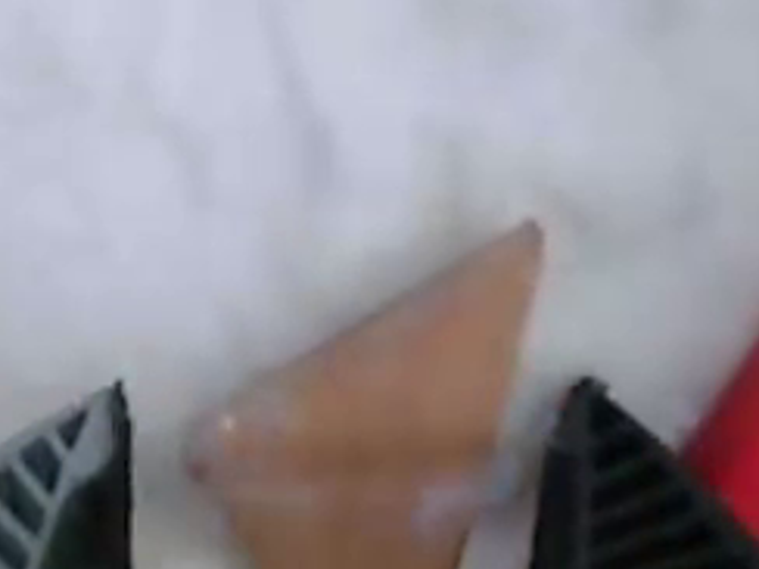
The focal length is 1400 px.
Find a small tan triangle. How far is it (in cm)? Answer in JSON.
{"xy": [340, 452], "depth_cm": 12.0}
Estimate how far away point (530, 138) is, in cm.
11.6
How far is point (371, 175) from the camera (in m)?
0.12
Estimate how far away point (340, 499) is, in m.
0.12
